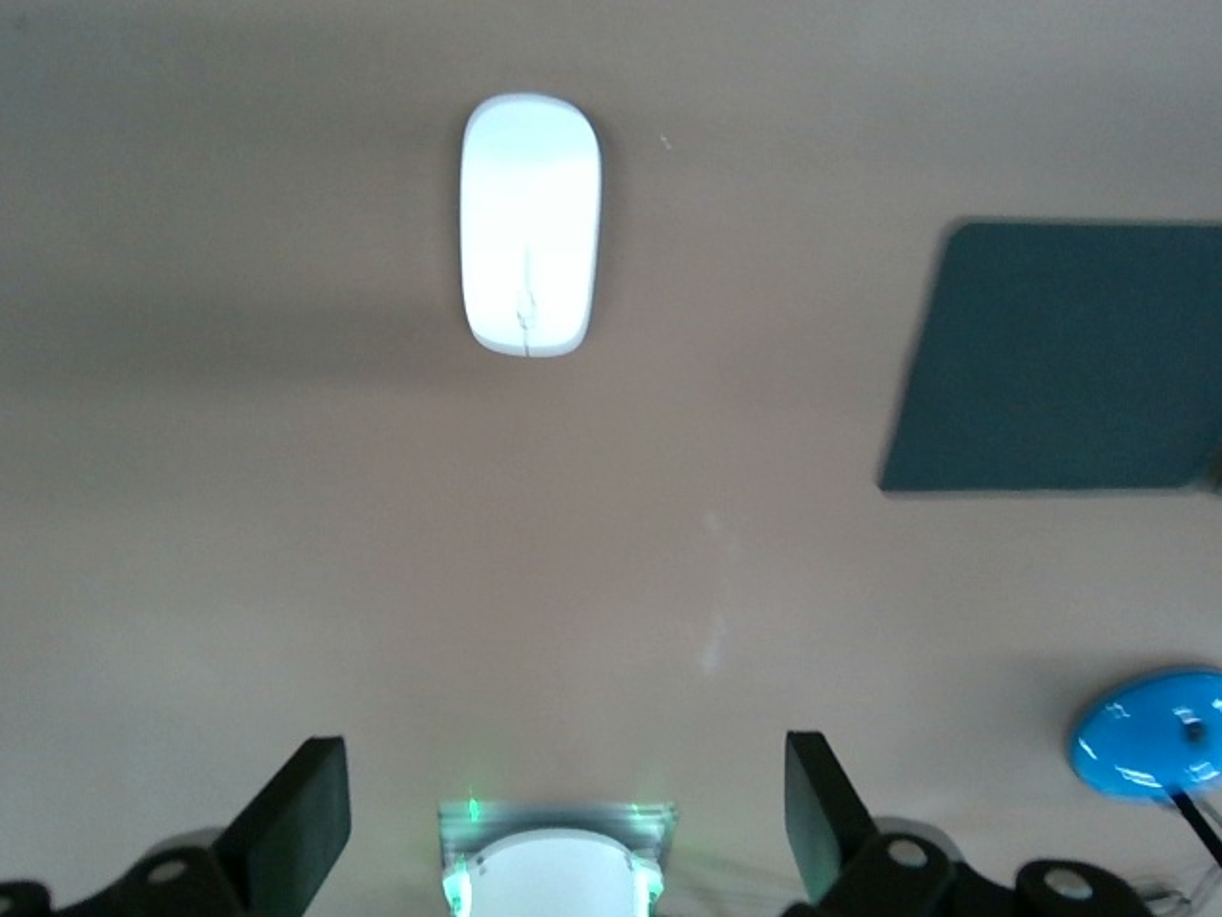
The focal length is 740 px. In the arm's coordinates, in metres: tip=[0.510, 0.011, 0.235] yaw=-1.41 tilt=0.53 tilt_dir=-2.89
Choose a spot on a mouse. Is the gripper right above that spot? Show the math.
Mouse: at (531, 157)
Where the gripper would land: (565, 313)
Error right in the picture ≈ -0.011 m
Error up in the picture ≈ 0.072 m
Picture right, in the arm's axes = (cos(yaw), sin(yaw)) = (cos(-1.41), sin(-1.41)) = (0.160, -0.987)
Picture up, in the arm's axes = (-sin(yaw), cos(yaw)) = (0.987, 0.160)
Move = error right × picture right + error up × picture up = -0.011 × (0.160, -0.987) + 0.072 × (0.987, 0.160) = (0.069, 0.022) m
Goal = tip + move = (0.510, 0.011) + (0.069, 0.022) = (0.579, 0.033) m
Length of the move = √(0.069² + 0.022²) = 0.072 m
Lined up (within 0.02 m)? 0.072 ≥ 0.02, so no
